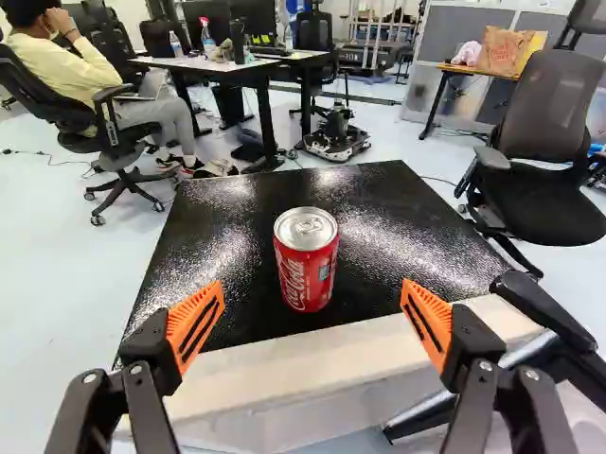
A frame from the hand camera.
**Checking: how far is the red soda can at pixel (308, 270) from my camera right now?**
~0.191 m

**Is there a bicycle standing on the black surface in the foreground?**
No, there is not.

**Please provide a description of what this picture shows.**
A red Coca-Cola can stands on a glossy black surface between two grippers with orange fingers, with office chairs, desks and a seated person in the background.

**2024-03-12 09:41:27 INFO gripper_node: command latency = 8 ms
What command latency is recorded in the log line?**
The recorded command latency is 8 ms.

